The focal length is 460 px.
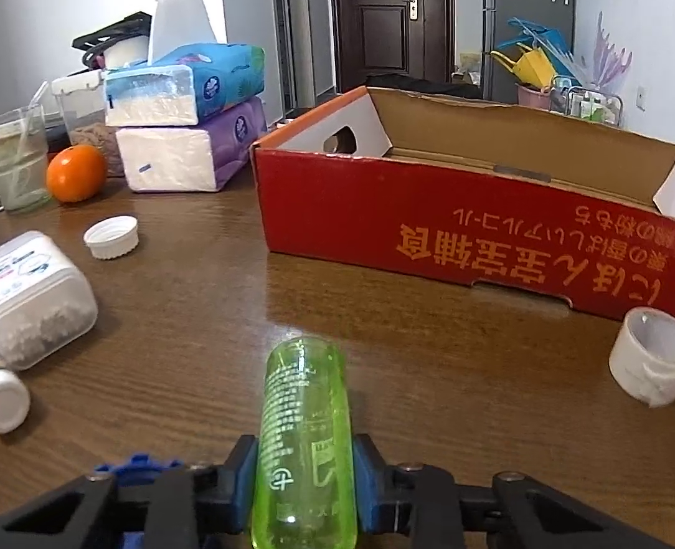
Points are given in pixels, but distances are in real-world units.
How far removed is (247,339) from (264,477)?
0.115 m

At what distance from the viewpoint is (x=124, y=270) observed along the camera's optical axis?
0.946 ft

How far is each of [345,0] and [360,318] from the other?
4.632 m

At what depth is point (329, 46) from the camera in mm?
4190

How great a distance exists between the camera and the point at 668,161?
352mm

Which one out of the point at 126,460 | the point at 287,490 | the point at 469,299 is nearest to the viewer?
the point at 287,490

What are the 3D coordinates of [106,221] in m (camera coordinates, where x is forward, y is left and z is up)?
(0.320, 0.173, 0.044)

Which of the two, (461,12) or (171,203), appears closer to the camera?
(171,203)

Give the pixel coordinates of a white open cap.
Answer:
[652,354]

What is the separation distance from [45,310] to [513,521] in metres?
0.230

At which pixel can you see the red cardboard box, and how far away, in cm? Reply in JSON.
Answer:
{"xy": [509, 245], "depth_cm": 23.5}

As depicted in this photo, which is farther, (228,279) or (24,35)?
(24,35)

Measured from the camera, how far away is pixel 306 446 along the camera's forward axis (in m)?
0.121

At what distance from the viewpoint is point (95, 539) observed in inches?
2.40

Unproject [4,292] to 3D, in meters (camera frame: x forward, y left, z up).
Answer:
(0.198, 0.174, -0.004)

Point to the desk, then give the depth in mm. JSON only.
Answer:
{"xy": [192, 317], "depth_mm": 243}

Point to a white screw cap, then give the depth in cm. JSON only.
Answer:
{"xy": [111, 237], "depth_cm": 29.9}

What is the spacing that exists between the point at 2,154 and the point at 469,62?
14.190ft

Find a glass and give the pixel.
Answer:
[11, 161]

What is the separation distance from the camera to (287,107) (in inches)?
138.69

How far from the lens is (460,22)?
3827mm

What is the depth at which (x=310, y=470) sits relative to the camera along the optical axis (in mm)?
114

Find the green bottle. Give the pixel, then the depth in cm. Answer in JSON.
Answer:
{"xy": [307, 442], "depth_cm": 12.2}
